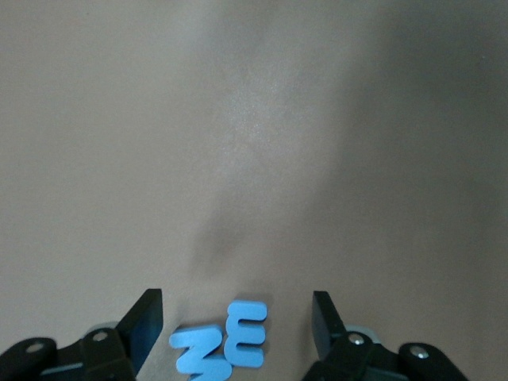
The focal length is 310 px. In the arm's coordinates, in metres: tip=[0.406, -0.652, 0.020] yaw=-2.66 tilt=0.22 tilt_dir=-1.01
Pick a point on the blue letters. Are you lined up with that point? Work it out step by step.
Blue letters: pixel (225, 350)
Spot straight below the gripper: (240, 301)
Offset right in the picture ≈ -0.008 m
Offset up in the picture ≈ -0.028 m
Picture right, in the arm's axes = (cos(yaw), sin(yaw)) = (cos(-2.66), sin(-2.66)) = (-0.886, -0.463)
Picture up, in the arm's axes = (-sin(yaw), cos(yaw)) = (0.463, -0.886)
Move = offset right × picture right + offset up × picture up = -0.008 × (-0.886, -0.463) + (-0.028) × (0.463, -0.886) = (-0.006, 0.029) m
Target = tip + move = (0.406, -0.652) + (-0.006, 0.029) = (0.400, -0.623) m
Length of the move = √((-0.006)² + 0.029²) = 0.030 m
Lined up (within 0.02 m)? 0.030 ≥ 0.02, so no
